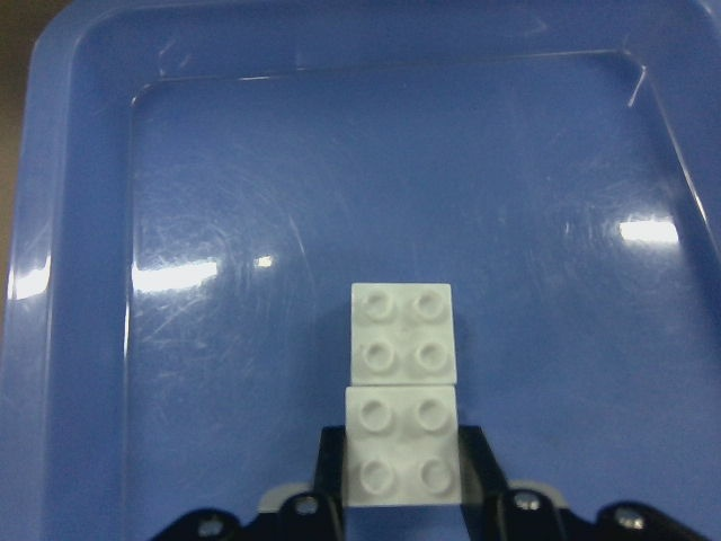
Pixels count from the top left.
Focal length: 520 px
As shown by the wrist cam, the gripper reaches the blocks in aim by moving up.
